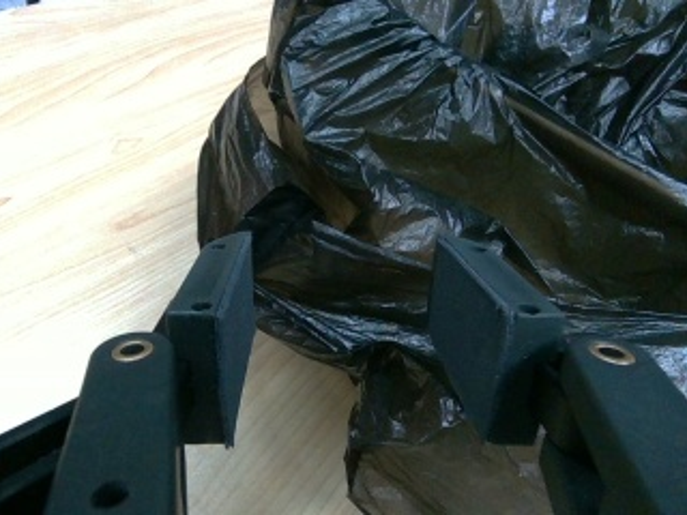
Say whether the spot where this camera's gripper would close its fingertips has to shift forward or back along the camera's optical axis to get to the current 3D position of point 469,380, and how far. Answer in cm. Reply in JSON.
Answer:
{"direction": "back", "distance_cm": 2.5}

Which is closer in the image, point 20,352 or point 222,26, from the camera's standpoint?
point 20,352

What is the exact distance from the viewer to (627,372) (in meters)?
0.07

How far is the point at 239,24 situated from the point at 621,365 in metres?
0.41

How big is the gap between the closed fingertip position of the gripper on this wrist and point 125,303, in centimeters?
15.0

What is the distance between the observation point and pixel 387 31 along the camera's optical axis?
0.513 feet

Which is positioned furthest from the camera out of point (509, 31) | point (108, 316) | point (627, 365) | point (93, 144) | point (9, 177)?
point (93, 144)

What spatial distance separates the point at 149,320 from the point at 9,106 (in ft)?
0.63

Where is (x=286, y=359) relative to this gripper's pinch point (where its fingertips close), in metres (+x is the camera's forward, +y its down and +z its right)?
(0.106, 0.041, -0.026)

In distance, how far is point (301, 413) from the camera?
206 millimetres

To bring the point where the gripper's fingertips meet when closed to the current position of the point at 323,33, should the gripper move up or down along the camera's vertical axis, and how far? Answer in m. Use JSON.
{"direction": "up", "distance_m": 0.081}

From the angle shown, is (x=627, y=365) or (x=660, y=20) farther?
(x=660, y=20)

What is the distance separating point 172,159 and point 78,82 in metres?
0.10

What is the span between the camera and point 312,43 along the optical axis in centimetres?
14.9

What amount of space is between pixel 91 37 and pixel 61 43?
0.076 ft

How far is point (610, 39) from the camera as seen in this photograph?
19.4 cm

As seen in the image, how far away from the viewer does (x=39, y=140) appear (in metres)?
0.27

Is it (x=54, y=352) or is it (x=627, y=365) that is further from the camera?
(x=54, y=352)

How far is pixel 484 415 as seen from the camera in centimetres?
8.4

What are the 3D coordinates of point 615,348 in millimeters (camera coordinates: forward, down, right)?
(74, 14, 41)

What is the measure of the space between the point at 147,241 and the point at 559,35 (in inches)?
8.35

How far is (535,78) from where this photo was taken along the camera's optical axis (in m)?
0.19

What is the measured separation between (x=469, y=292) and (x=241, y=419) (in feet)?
0.47

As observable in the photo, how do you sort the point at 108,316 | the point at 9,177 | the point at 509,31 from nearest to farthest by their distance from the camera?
the point at 509,31 < the point at 108,316 < the point at 9,177

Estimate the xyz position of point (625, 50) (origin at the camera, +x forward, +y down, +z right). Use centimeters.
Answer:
(19.4, -8.2, 11.1)

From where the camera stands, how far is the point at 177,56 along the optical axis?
0.35 m

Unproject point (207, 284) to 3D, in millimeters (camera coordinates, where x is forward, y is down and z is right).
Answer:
(83, 5, -25)
